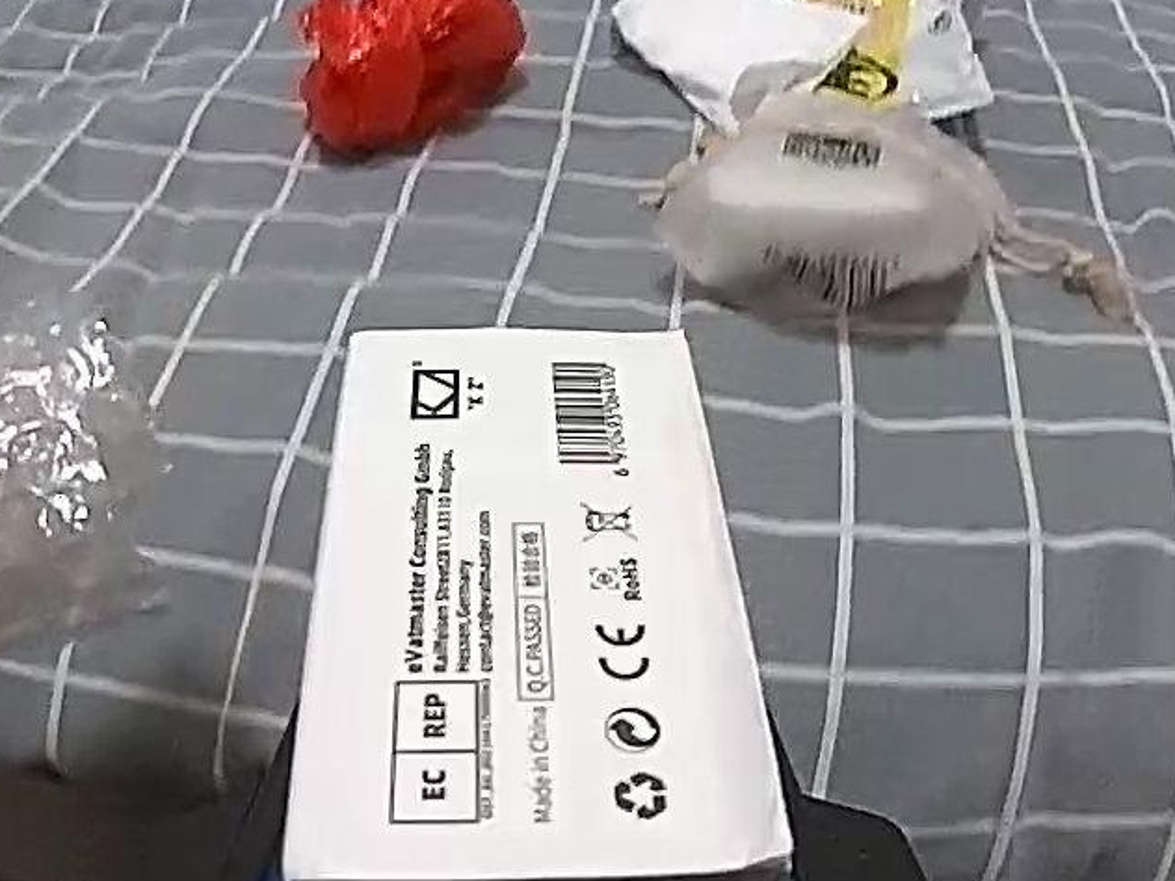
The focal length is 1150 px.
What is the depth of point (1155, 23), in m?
0.466
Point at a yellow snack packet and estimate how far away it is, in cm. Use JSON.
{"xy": [893, 47], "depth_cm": 41.6}
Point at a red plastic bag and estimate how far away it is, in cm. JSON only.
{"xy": [409, 47], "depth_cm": 38.7}
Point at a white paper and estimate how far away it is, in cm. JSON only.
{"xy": [727, 21], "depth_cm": 42.0}
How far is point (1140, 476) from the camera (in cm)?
27.9
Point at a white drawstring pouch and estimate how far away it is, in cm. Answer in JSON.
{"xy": [818, 207], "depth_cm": 30.3}
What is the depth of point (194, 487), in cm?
30.4
